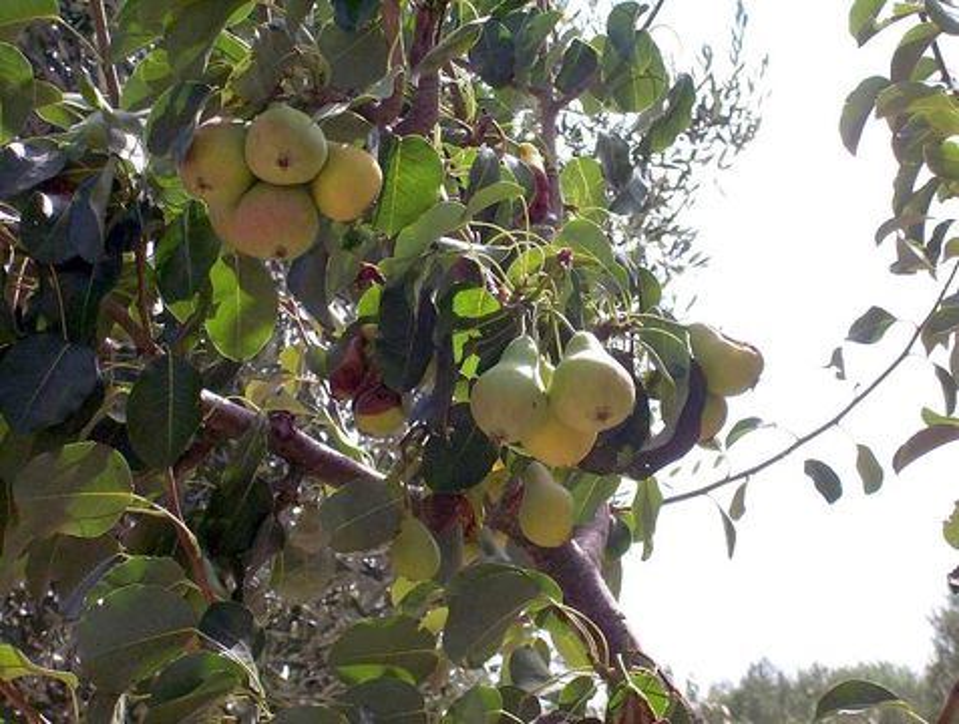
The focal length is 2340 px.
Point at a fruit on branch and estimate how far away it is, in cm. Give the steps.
Location: (268, 222)
Edge pixels: (212, 224), (318, 220)
Span in the image = sqrt((318 - 212)**2 + (224 - 220)**2) = 106 px
Real span ~ 6.0 cm
Depth = focal length * real span / span in the image = 2340 * 6.0 / 106 = 132.5 cm
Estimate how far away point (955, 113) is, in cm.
157.8
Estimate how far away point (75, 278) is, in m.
1.358
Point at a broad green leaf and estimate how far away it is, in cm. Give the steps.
Location: (133, 636)
Edge pixels: (83, 664), (187, 604)
Span in the image = sqrt((187 - 83)**2 + (664 - 604)**2) = 120 px
Real span ~ 6.7 cm
Depth = focal length * real span / span in the image = 2340 * 6.7 / 120 = 130.7 cm
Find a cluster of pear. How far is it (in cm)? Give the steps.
Location: (276, 182)
Edge pixels: (179, 171), (378, 190)
Span in the image = sqrt((378 - 179)**2 + (190 - 171)**2) = 200 px
Real span ~ 11.2 cm
Depth = focal length * real span / span in the image = 2340 * 11.2 / 200 = 131.0 cm
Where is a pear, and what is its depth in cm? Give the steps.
Location: (509, 393)
Edge pixels: (495, 441), (527, 336)
Span in the image = sqrt((527 - 495)**2 + (441 - 336)**2) = 110 px
Real span ~ 5.9 cm
Depth = focal length * real span / span in the image = 2340 * 5.9 / 110 = 125.5 cm
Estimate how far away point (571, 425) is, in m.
1.271
